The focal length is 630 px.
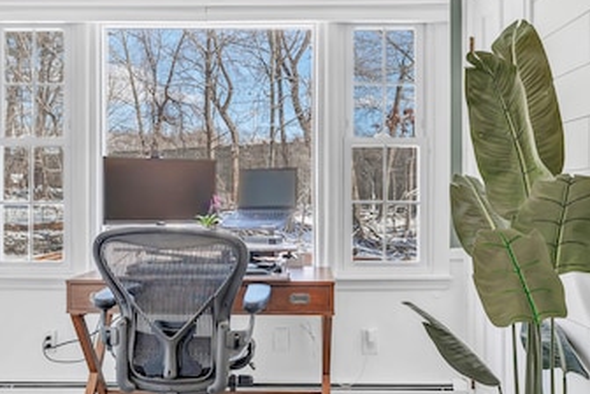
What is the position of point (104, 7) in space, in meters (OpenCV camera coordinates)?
(-1.02, -1.00, 3.37)

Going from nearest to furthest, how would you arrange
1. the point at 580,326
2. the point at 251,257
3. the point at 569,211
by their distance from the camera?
the point at 569,211
the point at 580,326
the point at 251,257

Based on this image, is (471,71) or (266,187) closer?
(471,71)

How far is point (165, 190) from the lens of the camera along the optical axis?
3.06 metres

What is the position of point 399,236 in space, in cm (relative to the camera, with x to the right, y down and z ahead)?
(56, 22, 350)

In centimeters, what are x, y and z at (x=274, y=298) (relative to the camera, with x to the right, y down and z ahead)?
(-9, 44, 274)

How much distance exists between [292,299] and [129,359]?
0.77 m

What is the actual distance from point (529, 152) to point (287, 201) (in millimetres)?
1565

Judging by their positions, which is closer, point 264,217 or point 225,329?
point 225,329

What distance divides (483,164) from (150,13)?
222 cm

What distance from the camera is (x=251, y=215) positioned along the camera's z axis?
127 inches

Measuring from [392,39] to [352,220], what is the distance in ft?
3.29

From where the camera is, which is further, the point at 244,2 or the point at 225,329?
the point at 244,2

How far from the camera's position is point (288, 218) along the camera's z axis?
327 cm

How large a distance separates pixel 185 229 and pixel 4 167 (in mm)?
1738

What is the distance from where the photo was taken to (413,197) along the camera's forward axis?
351 cm

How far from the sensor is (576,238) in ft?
5.21

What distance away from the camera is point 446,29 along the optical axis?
3.51 metres

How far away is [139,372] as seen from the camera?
232 cm

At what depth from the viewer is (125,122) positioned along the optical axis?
3.51 meters

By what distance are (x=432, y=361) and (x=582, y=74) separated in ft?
5.91

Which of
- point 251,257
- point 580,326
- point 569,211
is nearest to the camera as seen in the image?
point 569,211

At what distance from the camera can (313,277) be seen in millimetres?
2901
